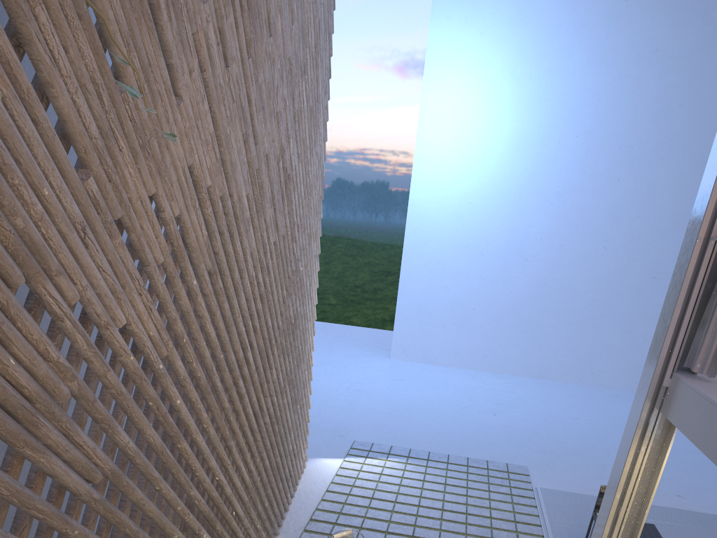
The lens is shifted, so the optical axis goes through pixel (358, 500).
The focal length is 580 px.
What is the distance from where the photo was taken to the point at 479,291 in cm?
807

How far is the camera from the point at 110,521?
1269 mm

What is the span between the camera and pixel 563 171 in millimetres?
7304

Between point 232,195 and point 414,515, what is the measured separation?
257 cm

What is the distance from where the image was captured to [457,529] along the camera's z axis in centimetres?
391

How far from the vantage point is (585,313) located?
7.94 m

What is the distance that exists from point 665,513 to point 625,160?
5.16m

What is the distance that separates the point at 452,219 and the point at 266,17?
6343 mm

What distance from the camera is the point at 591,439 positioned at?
6030 mm

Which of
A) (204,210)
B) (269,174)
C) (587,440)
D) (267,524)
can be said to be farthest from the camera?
(587,440)

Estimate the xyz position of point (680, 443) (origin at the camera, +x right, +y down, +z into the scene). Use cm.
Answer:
(347, -62, 622)

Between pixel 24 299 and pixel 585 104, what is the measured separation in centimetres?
719

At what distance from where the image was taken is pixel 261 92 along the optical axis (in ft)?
6.67

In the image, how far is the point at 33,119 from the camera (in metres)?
0.85

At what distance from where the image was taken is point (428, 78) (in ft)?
23.5

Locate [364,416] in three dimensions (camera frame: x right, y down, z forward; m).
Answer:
(0.06, -0.88, 6.01)

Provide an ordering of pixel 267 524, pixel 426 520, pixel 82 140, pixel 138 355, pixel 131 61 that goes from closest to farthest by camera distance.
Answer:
1. pixel 82 140
2. pixel 131 61
3. pixel 138 355
4. pixel 267 524
5. pixel 426 520

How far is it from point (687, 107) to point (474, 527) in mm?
6426

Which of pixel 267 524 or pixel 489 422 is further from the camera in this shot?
pixel 489 422

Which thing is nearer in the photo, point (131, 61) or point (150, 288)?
point (131, 61)

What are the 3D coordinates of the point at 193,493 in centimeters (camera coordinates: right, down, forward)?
(-51, -2, 179)

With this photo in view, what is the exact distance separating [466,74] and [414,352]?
340 centimetres
